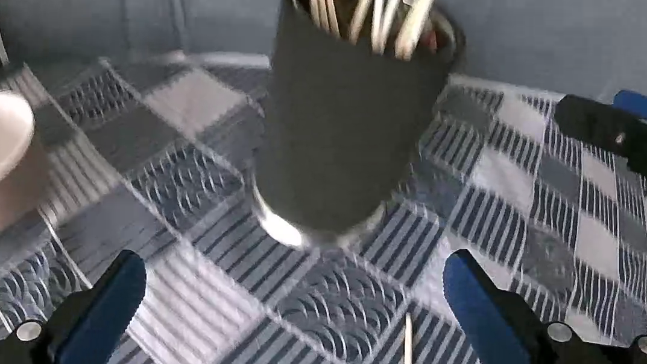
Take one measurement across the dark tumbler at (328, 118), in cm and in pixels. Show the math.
Actual size: about 9.4 cm
Opposite edges: (266, 103), (418, 140)
Apparent size = sqrt((418 - 266)^2 + (140 - 103)^2) = 156 px
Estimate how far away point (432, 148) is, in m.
0.365
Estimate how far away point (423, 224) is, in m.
0.297
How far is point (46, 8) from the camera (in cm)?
32.4
